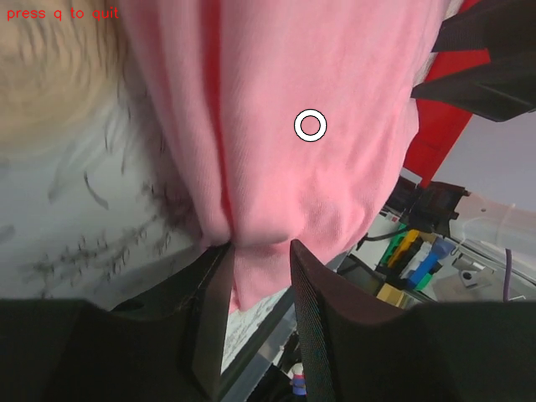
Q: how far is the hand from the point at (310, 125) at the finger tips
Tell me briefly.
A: The point at (310, 125) sits 6.0 cm from the gripper's fingertips.
